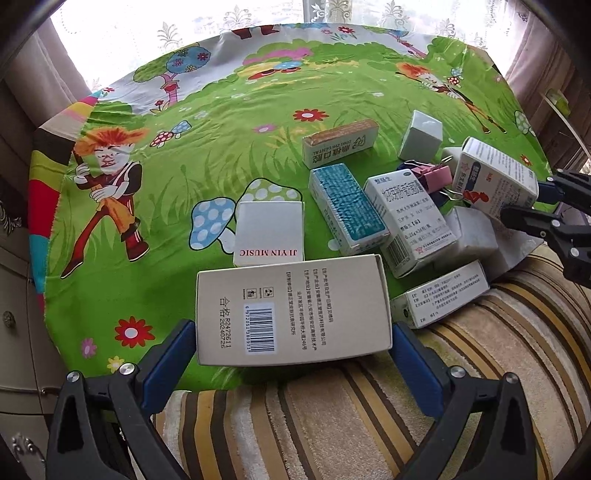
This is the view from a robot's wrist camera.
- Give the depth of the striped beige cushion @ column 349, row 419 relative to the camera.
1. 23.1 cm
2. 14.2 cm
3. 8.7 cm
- 3
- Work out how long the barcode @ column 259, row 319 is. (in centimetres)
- 2.4 cm
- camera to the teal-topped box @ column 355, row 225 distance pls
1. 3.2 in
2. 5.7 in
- 2
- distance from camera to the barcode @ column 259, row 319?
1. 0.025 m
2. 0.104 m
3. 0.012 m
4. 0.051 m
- 2
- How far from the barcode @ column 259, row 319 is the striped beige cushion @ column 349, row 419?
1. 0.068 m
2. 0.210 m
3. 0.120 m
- 1
